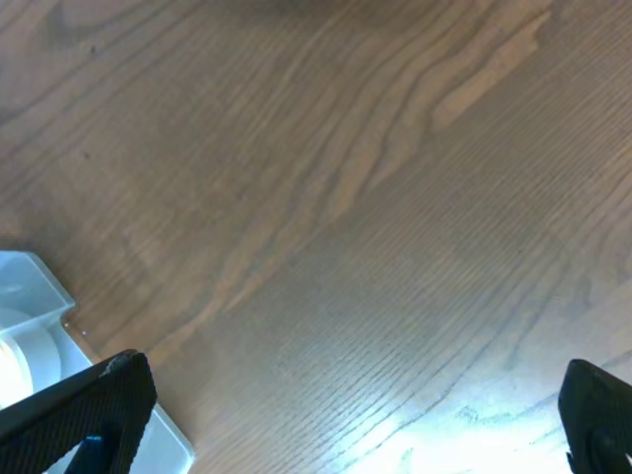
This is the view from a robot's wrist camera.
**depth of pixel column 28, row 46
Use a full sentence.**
The distance from the camera to pixel column 28, row 46 is 0.373 m.

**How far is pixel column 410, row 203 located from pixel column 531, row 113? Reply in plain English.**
Straight-line distance, pixel column 410, row 203 to pixel column 531, row 113: 0.112 m.

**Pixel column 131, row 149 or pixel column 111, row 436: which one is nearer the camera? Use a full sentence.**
Depth-wise, of pixel column 131, row 149 and pixel column 111, row 436, the nearer is pixel column 111, row 436.

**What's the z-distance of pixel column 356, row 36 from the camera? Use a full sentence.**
The camera is separated from pixel column 356, row 36 by 0.326 m.

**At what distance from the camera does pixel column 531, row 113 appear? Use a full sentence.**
In camera coordinates, pixel column 531, row 113 has a depth of 0.307 m.

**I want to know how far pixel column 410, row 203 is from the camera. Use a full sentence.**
The z-distance from the camera to pixel column 410, row 203 is 0.327 m.

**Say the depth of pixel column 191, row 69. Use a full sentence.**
From the lens, pixel column 191, row 69 is about 0.350 m away.

